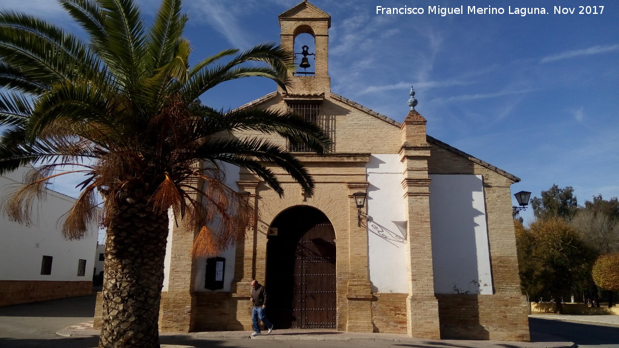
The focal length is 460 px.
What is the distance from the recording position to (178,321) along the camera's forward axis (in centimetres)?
1069

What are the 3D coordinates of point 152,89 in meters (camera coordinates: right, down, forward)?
(-2.22, -1.20, 6.55)

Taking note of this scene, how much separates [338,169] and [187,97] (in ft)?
18.8

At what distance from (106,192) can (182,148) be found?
1324 mm

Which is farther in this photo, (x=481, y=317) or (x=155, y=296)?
(x=481, y=317)

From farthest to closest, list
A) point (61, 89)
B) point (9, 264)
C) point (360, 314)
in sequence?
point (9, 264) → point (360, 314) → point (61, 89)

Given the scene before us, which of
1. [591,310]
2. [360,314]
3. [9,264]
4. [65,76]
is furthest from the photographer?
[591,310]

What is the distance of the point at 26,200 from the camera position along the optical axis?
6.75 metres

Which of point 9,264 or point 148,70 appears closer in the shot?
point 148,70

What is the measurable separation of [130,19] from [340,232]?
7.09 m

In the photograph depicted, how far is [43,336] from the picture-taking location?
33.0 feet

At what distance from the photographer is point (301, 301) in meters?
11.6

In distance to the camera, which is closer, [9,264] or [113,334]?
[113,334]

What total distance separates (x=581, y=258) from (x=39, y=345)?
26.9 metres

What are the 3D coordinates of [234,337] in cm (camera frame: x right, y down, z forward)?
(-165, 361, 1025)

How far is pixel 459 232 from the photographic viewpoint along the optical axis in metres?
11.8

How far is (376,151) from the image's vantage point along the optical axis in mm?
12266

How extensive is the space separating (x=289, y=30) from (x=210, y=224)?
574 cm

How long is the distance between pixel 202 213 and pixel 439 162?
6550 millimetres

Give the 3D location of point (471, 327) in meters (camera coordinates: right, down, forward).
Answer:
(3.90, 3.70, 11.15)

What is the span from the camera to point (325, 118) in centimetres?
1251

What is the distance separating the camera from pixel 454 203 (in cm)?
1195

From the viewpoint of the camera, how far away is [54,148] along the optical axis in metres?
7.02
